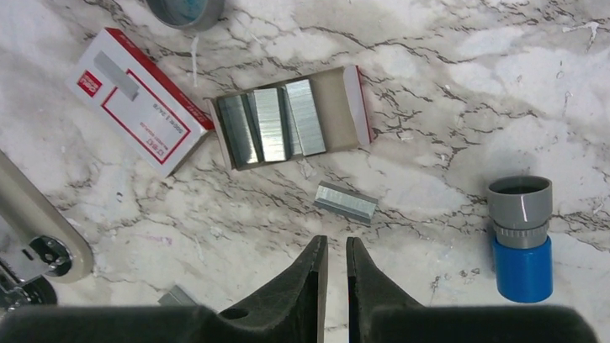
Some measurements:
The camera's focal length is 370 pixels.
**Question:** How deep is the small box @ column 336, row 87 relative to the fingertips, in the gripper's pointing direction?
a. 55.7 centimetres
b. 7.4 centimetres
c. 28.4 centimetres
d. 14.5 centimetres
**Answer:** b

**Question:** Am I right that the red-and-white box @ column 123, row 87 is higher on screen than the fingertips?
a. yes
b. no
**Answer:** a

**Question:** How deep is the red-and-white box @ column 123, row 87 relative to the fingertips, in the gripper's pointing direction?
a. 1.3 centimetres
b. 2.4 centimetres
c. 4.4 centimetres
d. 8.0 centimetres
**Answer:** d

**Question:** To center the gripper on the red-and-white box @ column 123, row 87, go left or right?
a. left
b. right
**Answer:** a

